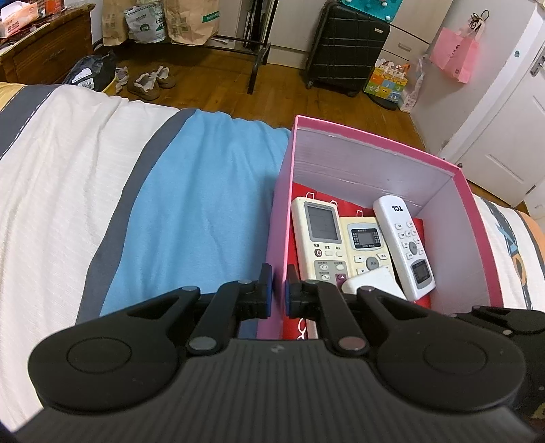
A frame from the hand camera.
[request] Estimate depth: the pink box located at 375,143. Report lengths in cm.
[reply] around 23.2 cm
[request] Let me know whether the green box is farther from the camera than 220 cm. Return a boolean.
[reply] not found
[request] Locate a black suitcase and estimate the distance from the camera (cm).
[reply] 344,48, 111.9 cm
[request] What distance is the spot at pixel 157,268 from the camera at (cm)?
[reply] around 22.1 cm
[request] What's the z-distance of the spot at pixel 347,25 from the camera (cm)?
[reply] around 100.2 cm
